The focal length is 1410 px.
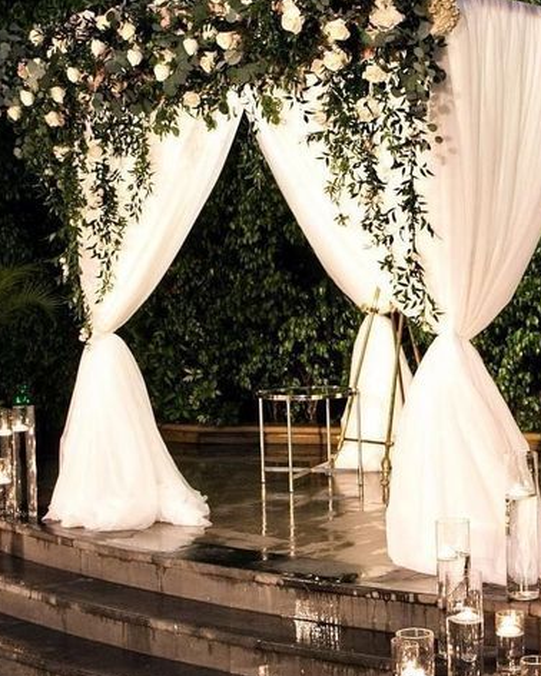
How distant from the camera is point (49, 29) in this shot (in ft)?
22.1

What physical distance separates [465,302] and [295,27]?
4.23ft

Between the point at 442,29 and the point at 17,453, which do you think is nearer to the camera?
the point at 442,29

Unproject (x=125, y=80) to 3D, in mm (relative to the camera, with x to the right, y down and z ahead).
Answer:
(-652, -1154, 6413)

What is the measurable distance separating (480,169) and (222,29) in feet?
3.95

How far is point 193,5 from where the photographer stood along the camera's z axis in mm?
5894

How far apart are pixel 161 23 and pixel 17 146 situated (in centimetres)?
141

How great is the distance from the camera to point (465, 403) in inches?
221

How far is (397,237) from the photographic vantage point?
5.81m

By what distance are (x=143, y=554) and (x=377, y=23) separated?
98.6 inches

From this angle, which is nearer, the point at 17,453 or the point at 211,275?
the point at 17,453

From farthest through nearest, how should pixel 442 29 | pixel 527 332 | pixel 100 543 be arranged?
pixel 527 332 → pixel 100 543 → pixel 442 29

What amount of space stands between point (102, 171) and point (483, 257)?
209 cm

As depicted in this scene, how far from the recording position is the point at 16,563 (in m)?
6.87

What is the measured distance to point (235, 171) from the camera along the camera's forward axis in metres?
10.1

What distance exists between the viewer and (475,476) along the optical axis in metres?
5.53

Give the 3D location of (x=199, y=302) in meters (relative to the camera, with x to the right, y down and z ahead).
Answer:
(-0.53, -0.26, 10.52)

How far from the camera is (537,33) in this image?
5854 mm

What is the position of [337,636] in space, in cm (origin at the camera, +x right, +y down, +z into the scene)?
(25, 111, 521)

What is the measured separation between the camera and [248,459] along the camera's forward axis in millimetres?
9535

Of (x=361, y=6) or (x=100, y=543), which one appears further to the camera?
(x=100, y=543)

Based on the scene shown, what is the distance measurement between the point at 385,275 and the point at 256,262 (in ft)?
8.59

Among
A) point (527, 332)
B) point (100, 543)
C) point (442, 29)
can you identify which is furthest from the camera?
point (527, 332)
